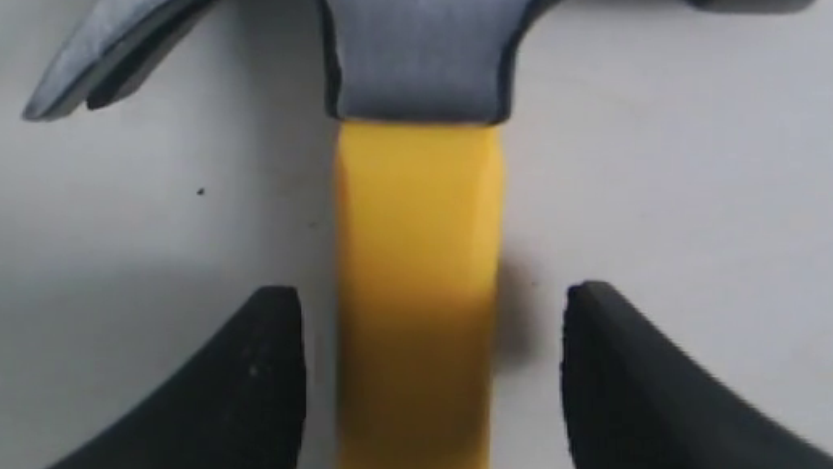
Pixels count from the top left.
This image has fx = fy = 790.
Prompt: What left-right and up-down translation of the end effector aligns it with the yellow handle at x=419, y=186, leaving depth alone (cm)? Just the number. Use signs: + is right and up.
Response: [-0.2, 2.8]

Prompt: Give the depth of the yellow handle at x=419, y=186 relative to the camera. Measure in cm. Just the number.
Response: 10.7

